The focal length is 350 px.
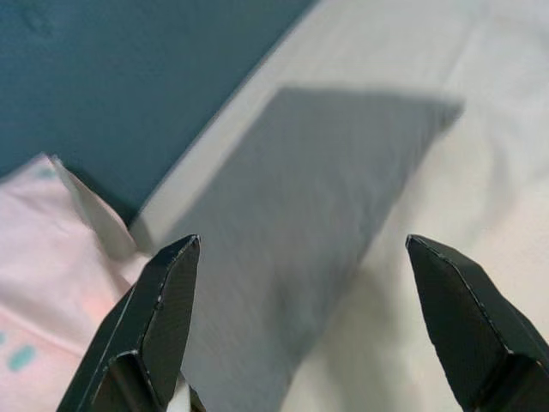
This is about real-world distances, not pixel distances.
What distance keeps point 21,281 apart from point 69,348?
0.097m

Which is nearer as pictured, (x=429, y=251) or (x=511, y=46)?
(x=429, y=251)

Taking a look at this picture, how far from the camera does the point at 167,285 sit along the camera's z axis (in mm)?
81

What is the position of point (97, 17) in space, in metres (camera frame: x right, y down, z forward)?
(-0.277, -0.288, 0.542)

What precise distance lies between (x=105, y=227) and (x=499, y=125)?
58.5 centimetres

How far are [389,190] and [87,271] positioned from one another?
14.39 inches

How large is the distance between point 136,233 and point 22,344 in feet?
1.015

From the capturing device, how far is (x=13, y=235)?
0.389 metres

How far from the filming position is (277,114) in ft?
2.135

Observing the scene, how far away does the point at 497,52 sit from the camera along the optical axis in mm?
566

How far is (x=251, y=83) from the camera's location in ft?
2.576

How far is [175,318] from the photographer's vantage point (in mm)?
84

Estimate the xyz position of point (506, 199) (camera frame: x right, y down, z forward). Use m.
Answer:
(0.279, -0.002, 0.411)

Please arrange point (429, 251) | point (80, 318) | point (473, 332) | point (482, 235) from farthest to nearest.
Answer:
1. point (482, 235)
2. point (80, 318)
3. point (429, 251)
4. point (473, 332)

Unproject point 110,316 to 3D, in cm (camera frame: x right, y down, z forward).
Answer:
(-3.5, 2.5, 7.4)

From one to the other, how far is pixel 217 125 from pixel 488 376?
27.32 inches

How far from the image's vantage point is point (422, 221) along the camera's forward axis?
0.420 metres

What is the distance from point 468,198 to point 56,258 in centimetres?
48.5

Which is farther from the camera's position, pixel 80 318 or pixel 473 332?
pixel 80 318

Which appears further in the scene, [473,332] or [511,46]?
[511,46]

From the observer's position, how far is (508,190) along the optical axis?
41.8 cm

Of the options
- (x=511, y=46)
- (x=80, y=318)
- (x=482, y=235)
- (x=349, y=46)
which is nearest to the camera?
(x=80, y=318)

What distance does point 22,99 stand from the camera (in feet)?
1.650
